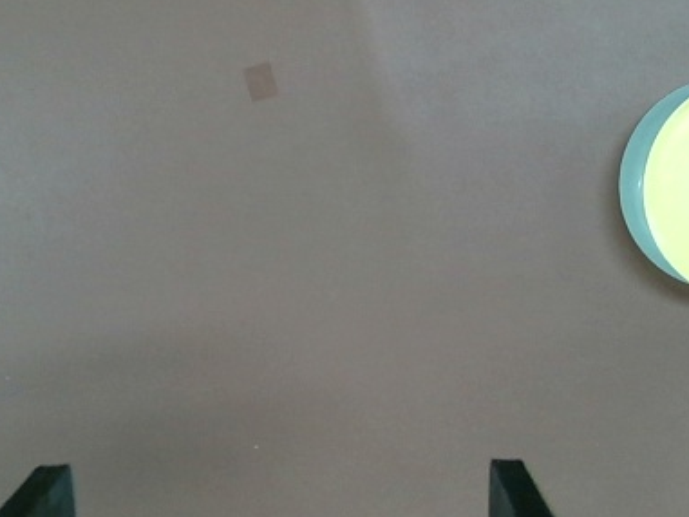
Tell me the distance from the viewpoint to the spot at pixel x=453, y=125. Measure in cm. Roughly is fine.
59 cm
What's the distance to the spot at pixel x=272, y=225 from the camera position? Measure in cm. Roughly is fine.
60 cm
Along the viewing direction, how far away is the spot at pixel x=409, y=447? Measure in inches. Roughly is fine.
25 in
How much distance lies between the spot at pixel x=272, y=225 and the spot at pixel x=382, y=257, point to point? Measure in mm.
99 mm
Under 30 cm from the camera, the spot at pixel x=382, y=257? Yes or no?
no
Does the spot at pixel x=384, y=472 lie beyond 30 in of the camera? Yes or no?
no
